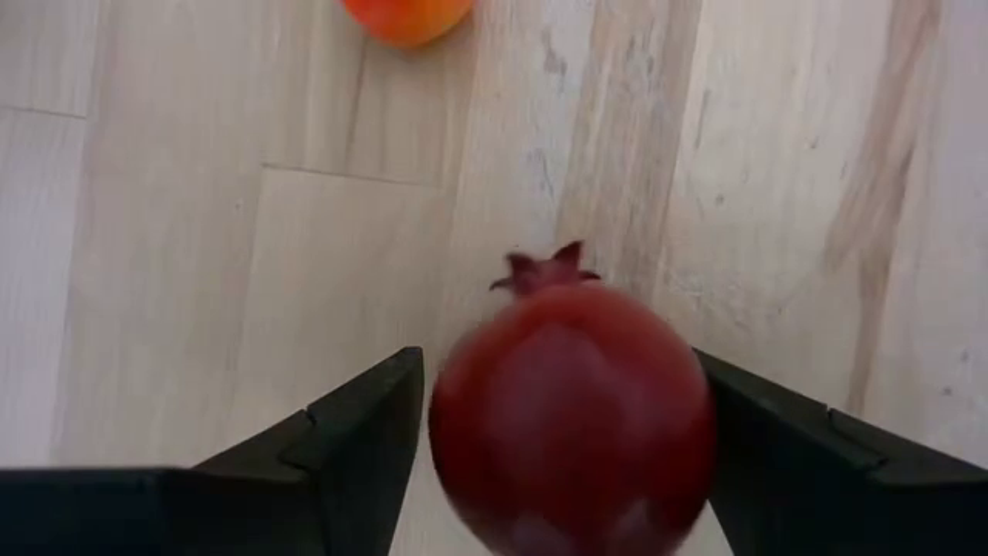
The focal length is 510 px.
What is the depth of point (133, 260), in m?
0.127
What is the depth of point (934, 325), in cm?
10.8
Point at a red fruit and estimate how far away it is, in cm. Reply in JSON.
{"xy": [571, 410], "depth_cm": 7.6}
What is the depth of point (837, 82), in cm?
10.9
